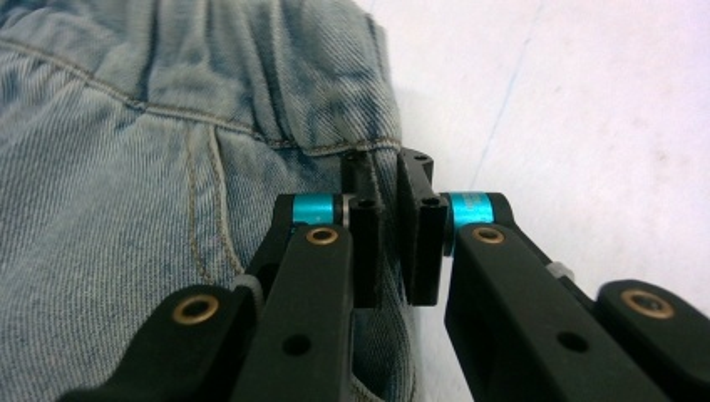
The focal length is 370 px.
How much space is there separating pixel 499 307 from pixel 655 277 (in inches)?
4.07

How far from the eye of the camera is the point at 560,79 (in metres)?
0.156

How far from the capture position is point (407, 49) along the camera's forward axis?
0.163 meters

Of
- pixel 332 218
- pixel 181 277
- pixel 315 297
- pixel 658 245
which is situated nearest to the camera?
pixel 315 297

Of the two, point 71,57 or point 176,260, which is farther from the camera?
point 71,57

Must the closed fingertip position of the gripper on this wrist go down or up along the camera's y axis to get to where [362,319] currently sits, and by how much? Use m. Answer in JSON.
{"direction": "down", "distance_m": 0.027}

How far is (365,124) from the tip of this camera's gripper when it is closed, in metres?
0.032

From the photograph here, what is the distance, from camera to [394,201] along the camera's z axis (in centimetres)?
10.8

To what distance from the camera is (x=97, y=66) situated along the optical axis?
5.66 inches

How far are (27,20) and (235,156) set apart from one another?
117 millimetres

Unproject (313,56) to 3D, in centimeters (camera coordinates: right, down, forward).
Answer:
(-1.5, -5.2, 13.2)

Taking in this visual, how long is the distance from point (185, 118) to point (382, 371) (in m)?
0.113

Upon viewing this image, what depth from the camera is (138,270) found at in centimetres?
10.9

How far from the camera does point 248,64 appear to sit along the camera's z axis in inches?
5.56

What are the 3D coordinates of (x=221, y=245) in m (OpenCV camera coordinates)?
(-0.041, 0.014, 0.111)

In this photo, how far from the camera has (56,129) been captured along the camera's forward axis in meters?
0.129

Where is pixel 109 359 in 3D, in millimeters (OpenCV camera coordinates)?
(-68, 44, 100)

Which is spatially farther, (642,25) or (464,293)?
(642,25)

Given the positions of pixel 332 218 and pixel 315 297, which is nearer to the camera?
pixel 315 297

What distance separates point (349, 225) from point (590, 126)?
0.121m

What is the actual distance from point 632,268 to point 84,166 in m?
0.194

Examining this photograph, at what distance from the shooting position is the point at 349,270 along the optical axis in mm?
66

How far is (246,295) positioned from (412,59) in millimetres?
132

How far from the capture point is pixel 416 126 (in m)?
0.147

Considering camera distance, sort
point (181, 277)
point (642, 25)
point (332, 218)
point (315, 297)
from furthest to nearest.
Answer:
point (642, 25), point (181, 277), point (332, 218), point (315, 297)

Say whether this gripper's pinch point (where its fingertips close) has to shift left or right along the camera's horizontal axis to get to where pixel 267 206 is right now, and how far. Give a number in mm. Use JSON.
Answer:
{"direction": "left", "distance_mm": 37}

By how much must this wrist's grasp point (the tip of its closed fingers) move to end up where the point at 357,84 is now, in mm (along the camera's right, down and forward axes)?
(-8, -45, 9)
